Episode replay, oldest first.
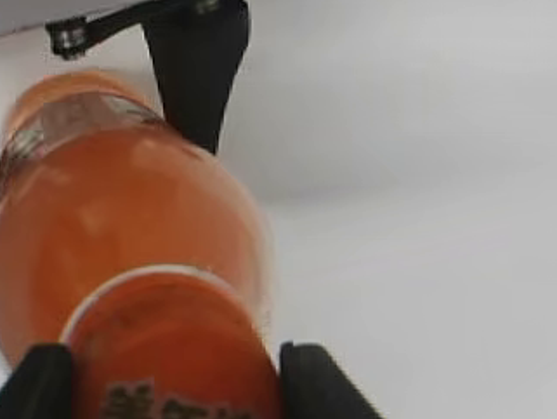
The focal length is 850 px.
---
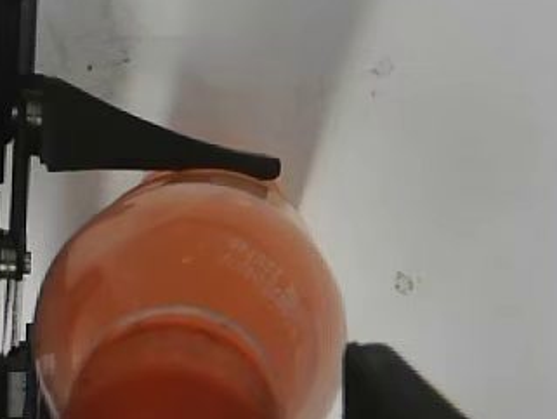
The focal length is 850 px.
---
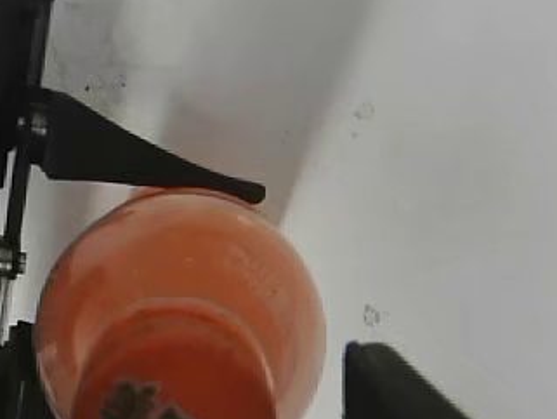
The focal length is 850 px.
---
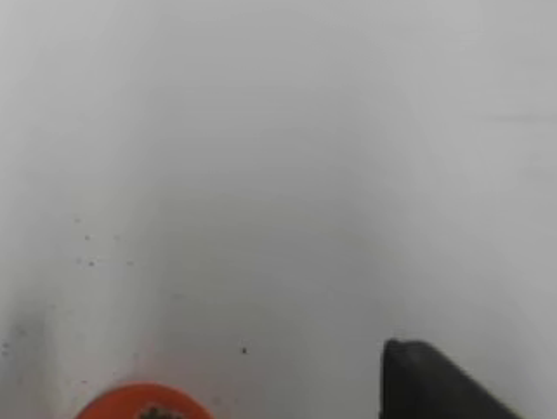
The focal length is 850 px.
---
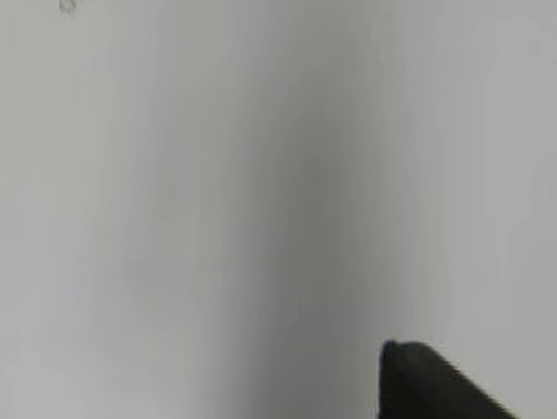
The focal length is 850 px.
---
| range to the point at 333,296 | 35.2 cm |
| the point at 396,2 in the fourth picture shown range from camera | 17.5 cm |
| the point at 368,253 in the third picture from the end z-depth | 36.1 cm |
